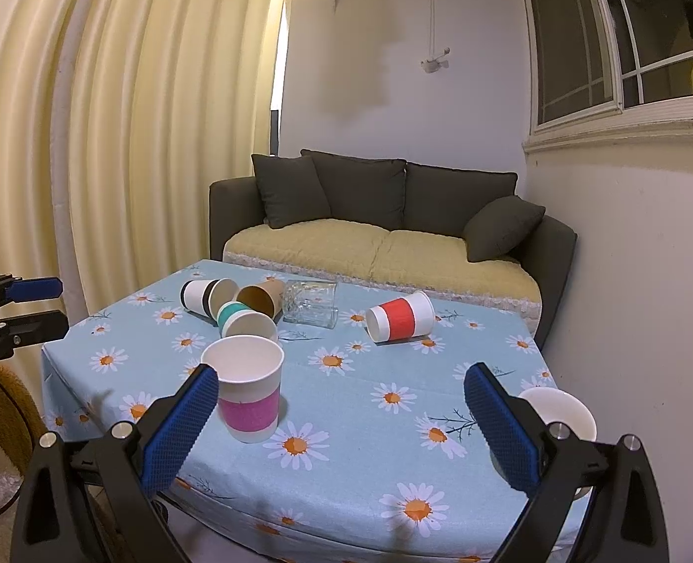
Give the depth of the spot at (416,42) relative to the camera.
Around 124.1cm.

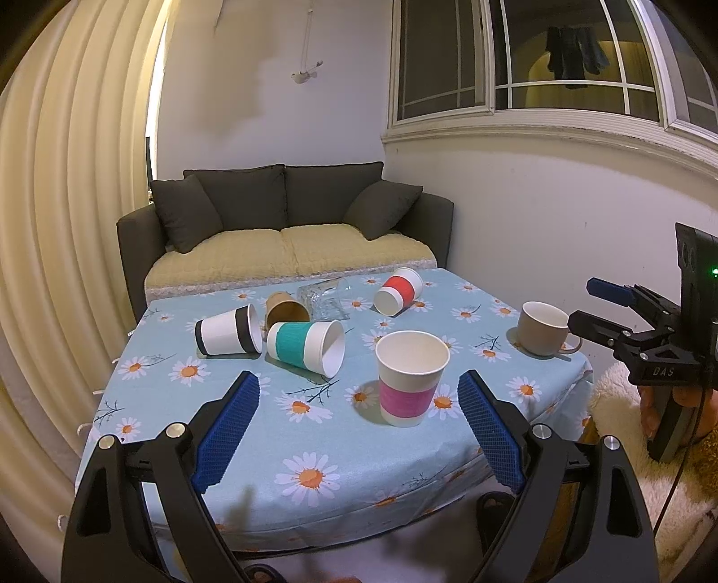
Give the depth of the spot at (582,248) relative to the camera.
Around 60.1cm.

